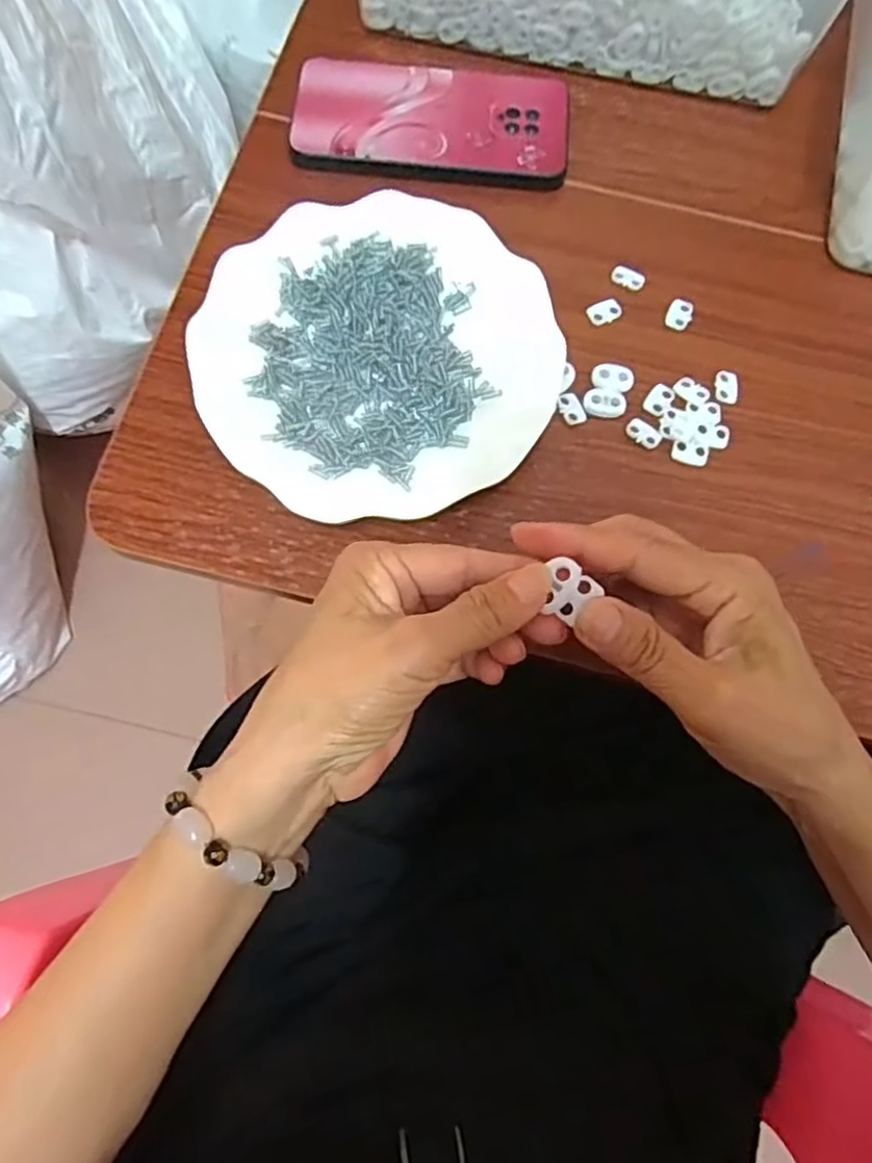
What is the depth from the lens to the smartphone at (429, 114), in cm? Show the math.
Opposite edges: (293, 109), (567, 135)
Physical size parallel to the image plane: about 16.7 cm
Apparent size = sqrt((567 - 293)^2 + (135 - 109)^2) = 275 px
Focal length: about 690 px
Depth = focal length * physical size / apparent size = 690 * 16.7 / 275 = 41.9 cm
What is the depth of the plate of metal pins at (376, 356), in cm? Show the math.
Opposite edges: (186, 356), (565, 356)
Physical size parallel to the image plane: about 20.1 cm
Apparent size = 565 - 186 = 379 px
Depth = focal length * physical size / apparent size = 690 * 20.1 / 379 = 36.6 cm
